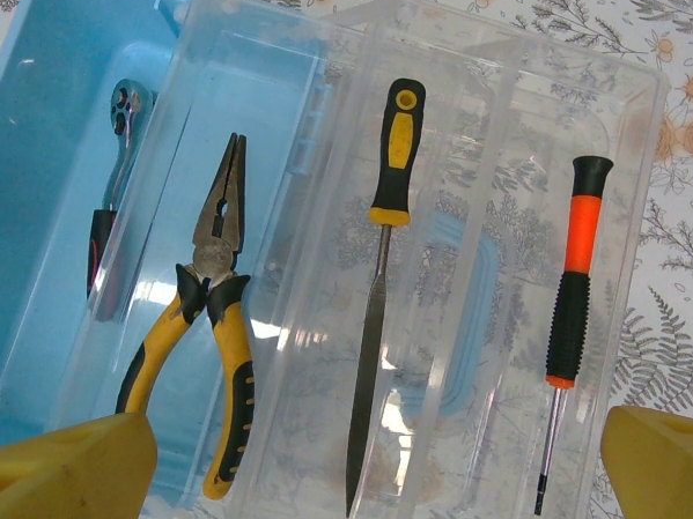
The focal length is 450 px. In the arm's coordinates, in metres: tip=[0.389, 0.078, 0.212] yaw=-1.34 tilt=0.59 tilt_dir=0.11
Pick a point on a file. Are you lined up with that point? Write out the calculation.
File: pixel (373, 335)
Spot straight below the gripper: (360, 382)
Error right in the image ≈ 0.005 m
Error up in the image ≈ 0.018 m
Image right, in the arm's axes = (cos(yaw), sin(yaw)) = (cos(-1.34), sin(-1.34)) = (0.229, -0.973)
Image up, in the arm's axes = (-sin(yaw), cos(yaw)) = (0.973, 0.229)
Move = error right × image right + error up × image up = 0.005 × (0.229, -0.973) + 0.018 × (0.973, 0.229) = (0.019, -0.001) m
Target = tip + move = (0.389, 0.078) + (0.019, -0.001) = (0.408, 0.077) m
Distance to move = √(0.019² + (-0.001)²) = 0.019 m
Lined up (within 0.02 m)? 0.019 < 0.02, so yes
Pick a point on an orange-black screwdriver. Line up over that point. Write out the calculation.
Orange-black screwdriver: pixel (573, 308)
Spot straight below the gripper: (360, 382)
Error right in the image ≈ 0.085 m
Error up in the image ≈ 0.027 m
Image right, in the arm's axes = (cos(yaw), sin(yaw)) = (cos(-1.34), sin(-1.34)) = (0.229, -0.973)
Image up, in the arm's axes = (-sin(yaw), cos(yaw)) = (0.973, 0.229)
Move = error right × image right + error up × image up = 0.085 × (0.229, -0.973) + 0.027 × (0.973, 0.229) = (0.046, -0.077) m
Target = tip + move = (0.389, 0.078) + (0.046, -0.077) = (0.435, 0.001) m
Distance to move = √(0.046² + (-0.077)²) = 0.090 m
Lined up before the move (within 0.02 m)? 0.090 ≥ 0.02, so no
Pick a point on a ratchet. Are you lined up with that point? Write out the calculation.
Ratchet: pixel (116, 179)
Spot straight below the gripper: (360, 382)
Error right in the image ≈ -0.146 m
Error up in the image ≈ 0.114 m
Image right, in the arm's axes = (cos(yaw), sin(yaw)) = (cos(-1.34), sin(-1.34)) = (0.229, -0.973)
Image up, in the arm's axes = (-sin(yaw), cos(yaw)) = (0.973, 0.229)
Move = error right × image right + error up × image up = -0.146 × (0.229, -0.973) + 0.114 × (0.973, 0.229) = (0.077, 0.168) m
Target = tip + move = (0.389, 0.078) + (0.077, 0.168) = (0.466, 0.246) m
Distance to move = √(0.077² + 0.168²) = 0.185 m
Lined up (within 0.02 m)? 0.185 ≥ 0.02, so no
